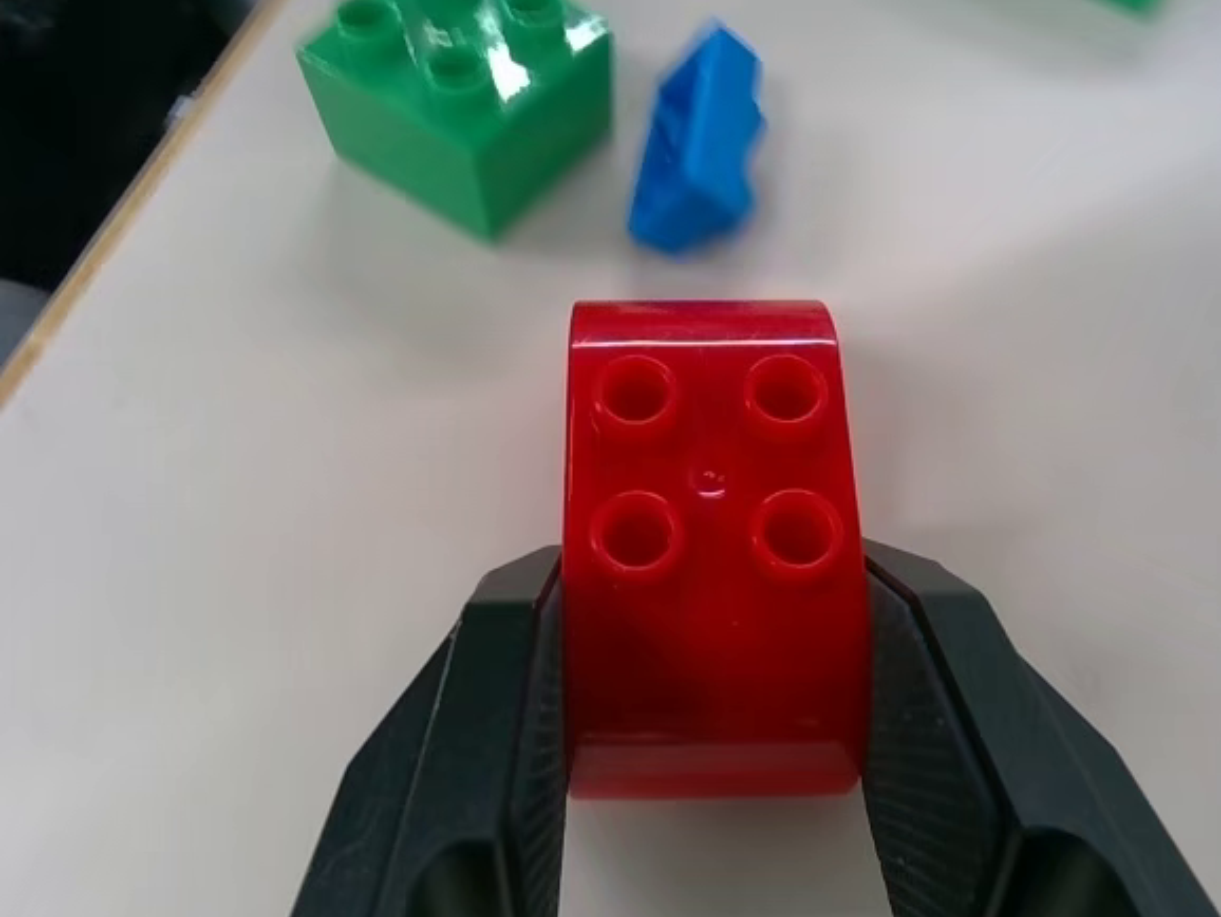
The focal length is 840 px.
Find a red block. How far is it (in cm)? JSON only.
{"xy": [715, 594], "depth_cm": 8.1}
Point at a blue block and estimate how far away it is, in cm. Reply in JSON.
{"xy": [691, 189], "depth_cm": 11.2}
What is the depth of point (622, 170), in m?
0.130
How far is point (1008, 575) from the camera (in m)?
0.104
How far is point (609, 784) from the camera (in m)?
0.088
